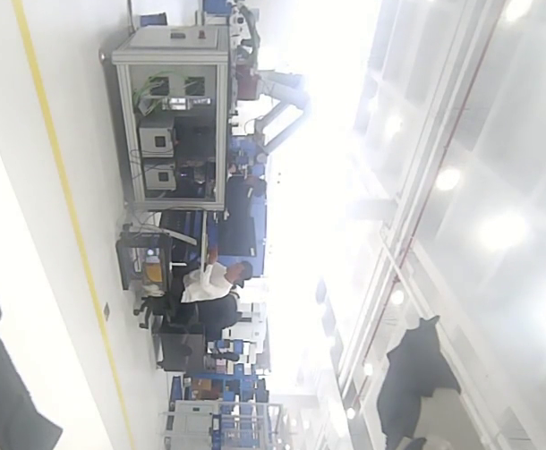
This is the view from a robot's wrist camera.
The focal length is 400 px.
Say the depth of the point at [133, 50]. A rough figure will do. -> 9 ft
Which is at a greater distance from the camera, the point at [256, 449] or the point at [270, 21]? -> the point at [270, 21]
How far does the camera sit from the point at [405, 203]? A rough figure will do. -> 22 ft
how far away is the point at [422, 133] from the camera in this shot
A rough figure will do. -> 21 ft
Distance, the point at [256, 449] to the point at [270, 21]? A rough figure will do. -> 21 ft
